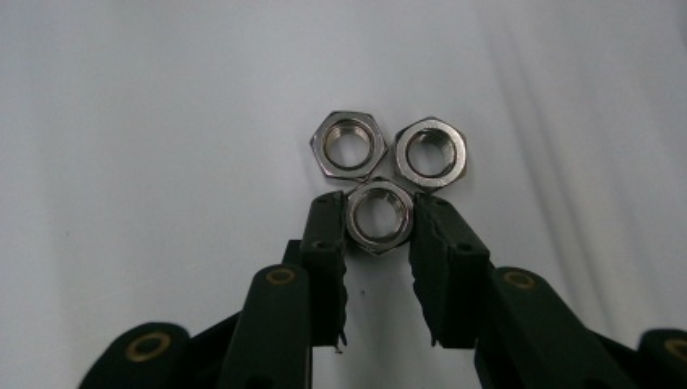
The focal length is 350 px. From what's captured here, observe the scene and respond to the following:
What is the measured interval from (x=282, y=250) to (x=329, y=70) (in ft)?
0.210

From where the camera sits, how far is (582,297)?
0.364ft

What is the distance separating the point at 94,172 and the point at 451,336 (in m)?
0.125

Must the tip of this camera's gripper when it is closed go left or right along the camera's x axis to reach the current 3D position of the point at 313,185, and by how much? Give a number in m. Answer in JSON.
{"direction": "left", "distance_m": 0.019}

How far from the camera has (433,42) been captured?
12.3cm

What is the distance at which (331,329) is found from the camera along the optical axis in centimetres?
7.4

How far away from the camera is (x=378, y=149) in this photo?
0.093 meters

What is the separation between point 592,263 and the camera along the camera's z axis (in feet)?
0.367

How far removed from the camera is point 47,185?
12.2 cm

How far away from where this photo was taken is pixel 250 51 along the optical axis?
12.5 cm

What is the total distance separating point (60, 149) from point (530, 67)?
0.167 m

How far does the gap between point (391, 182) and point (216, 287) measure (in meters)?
0.069

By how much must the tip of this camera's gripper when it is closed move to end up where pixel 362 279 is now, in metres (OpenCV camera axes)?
(-0.003, 0.021, 0.002)

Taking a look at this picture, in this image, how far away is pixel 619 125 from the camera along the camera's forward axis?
0.117 m

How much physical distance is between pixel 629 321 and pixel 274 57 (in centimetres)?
14.5

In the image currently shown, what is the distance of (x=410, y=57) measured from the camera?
12.2cm

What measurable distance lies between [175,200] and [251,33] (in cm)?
6.5

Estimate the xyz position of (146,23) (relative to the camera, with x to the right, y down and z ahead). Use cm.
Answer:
(-7.2, -6.3, 12.8)

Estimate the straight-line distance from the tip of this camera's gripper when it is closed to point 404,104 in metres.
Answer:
0.040

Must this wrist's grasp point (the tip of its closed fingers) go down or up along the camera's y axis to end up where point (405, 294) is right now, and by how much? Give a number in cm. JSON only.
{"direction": "down", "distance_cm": 2.6}

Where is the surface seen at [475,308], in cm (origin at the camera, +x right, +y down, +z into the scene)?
(2.6, 2.3, 7.0)

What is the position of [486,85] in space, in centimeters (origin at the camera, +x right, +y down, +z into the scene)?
(4.9, -3.7, 12.0)
